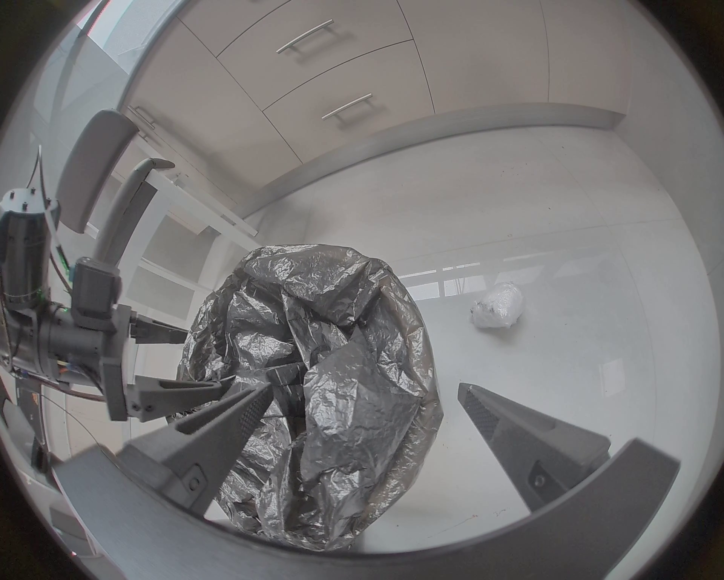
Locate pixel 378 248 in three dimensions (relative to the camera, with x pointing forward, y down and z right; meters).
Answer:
(0.451, -0.098, 0.039)

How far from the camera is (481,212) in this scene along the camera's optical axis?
375 mm

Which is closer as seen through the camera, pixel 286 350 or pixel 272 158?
pixel 286 350

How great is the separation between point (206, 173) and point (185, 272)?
21.39 inches

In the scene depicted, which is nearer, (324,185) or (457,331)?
(457,331)

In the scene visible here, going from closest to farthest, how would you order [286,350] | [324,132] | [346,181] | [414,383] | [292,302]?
[414,383], [292,302], [286,350], [324,132], [346,181]

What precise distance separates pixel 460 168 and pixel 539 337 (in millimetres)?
455

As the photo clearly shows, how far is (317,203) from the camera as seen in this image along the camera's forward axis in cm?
63.9

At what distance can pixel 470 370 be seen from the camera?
0.916 feet

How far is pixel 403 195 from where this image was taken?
0.488 m

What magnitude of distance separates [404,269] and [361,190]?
32.9 cm

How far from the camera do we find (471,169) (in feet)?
1.407

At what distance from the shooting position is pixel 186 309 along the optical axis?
791mm

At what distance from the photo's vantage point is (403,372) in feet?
0.324

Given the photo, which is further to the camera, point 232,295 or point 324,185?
point 324,185

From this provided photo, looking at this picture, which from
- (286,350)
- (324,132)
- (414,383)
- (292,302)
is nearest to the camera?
(414,383)

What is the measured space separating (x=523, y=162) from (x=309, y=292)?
63.3cm

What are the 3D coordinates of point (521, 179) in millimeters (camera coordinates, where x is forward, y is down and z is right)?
(359, -275, 396)

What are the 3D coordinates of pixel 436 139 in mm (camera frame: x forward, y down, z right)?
(537, -513, 253)

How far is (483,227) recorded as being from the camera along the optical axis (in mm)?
360

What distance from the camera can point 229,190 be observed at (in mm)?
660

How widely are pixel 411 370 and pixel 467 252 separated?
34.1 cm

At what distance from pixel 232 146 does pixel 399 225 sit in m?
0.623
